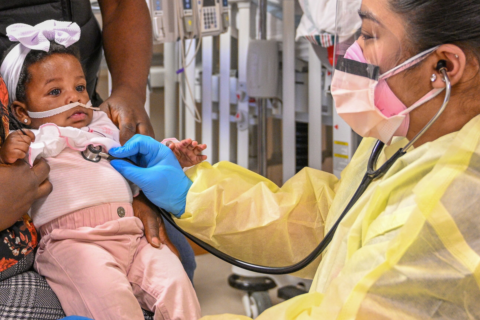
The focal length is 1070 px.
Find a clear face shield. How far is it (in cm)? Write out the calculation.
Location: (370, 75)
Edge pixels: (349, 1), (388, 143)
Size in pixels = √((388 - 349)² + (143 - 1)²) = 147 px
Actual size ≈ 17.6 cm
Depth = focal length · actual size / size in pixels = 1070 · 17.6 / 147 = 128.1 cm
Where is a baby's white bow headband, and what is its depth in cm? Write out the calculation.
Location: (31, 43)
Edge pixels: (0, 73), (68, 21)
Size in pixels = √((68 - 0)² + (73 - 21)²) = 86 px
Actual size ≈ 12.6 cm
Depth = focal length · actual size / size in pixels = 1070 · 12.6 / 86 = 156.8 cm
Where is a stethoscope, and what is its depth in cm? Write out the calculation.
Location: (331, 234)
Edge pixels: (179, 228), (450, 98)
Size in pixels = √((450 - 179)² + (228 - 98)²) = 301 px
Actual size ≈ 38.1 cm
Depth = focal length · actual size / size in pixels = 1070 · 38.1 / 301 = 135.4 cm
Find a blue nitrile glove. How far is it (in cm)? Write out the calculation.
Location: (154, 172)
Edge pixels: (125, 142), (184, 203)
Size in pixels = √((184 - 125)² + (203 - 142)²) = 85 px
Actual size ≈ 12.0 cm
Depth = focal length · actual size / size in pixels = 1070 · 12.0 / 85 = 151.1 cm
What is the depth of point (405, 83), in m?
1.245
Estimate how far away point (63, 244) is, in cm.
138.7
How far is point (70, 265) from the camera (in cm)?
135.8
